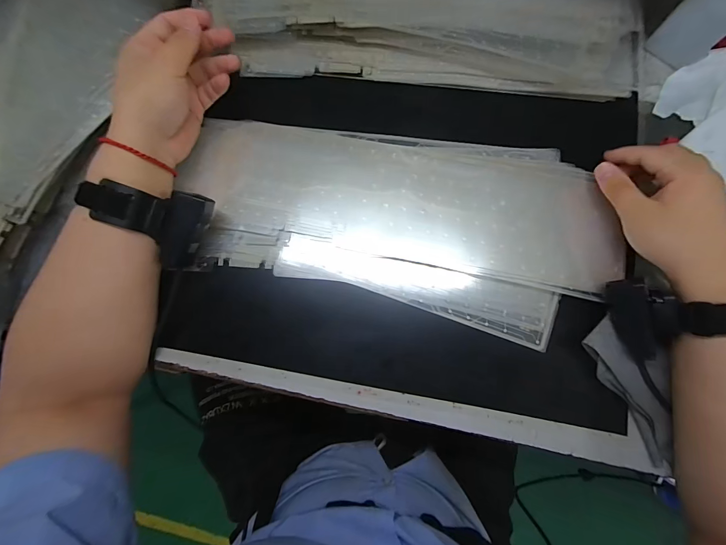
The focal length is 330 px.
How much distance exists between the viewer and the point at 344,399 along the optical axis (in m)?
0.321

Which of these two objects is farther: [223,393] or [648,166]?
[223,393]

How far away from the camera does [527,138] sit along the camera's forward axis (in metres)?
0.535

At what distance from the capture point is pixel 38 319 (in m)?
0.275

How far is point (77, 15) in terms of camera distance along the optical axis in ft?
1.090

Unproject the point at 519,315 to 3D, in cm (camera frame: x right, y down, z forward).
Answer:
(15.7, 4.3, 32.6)

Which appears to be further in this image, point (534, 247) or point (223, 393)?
point (223, 393)

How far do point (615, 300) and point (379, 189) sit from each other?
24.9 cm

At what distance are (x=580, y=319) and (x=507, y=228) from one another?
112 mm

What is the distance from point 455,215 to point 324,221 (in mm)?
135

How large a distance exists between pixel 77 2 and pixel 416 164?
387 mm

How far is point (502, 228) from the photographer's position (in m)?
0.332

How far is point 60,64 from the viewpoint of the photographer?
1.058 feet

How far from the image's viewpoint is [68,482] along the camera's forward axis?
22.5 centimetres

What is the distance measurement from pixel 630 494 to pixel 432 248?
0.575 meters

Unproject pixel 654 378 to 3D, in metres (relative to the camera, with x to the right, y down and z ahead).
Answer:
(0.275, 0.100, 0.308)

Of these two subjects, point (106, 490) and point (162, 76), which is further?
point (162, 76)

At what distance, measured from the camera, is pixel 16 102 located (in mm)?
316

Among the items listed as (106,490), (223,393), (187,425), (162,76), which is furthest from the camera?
(187,425)

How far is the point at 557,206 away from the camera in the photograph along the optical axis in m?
0.334

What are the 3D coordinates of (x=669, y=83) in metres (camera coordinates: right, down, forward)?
(0.344, -0.213, 0.367)

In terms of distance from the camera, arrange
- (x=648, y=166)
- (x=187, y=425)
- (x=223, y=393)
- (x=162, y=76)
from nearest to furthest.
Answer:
(x=162, y=76)
(x=648, y=166)
(x=223, y=393)
(x=187, y=425)

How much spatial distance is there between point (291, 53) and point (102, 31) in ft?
0.638
